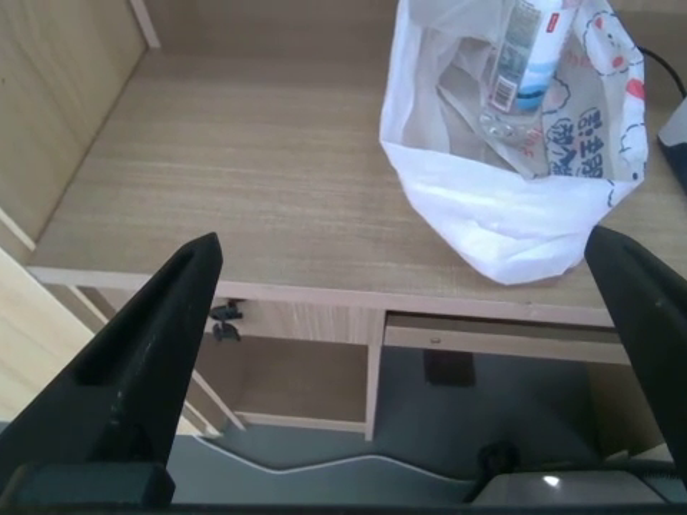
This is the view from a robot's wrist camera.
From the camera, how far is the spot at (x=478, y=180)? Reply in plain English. About 35.4 centimeters.
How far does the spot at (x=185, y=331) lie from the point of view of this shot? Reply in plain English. Depth: 10.7 centimeters.
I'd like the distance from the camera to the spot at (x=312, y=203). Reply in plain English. 44.6 centimeters from the camera.
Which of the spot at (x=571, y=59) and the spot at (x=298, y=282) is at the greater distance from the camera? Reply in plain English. The spot at (x=571, y=59) is the farther one.
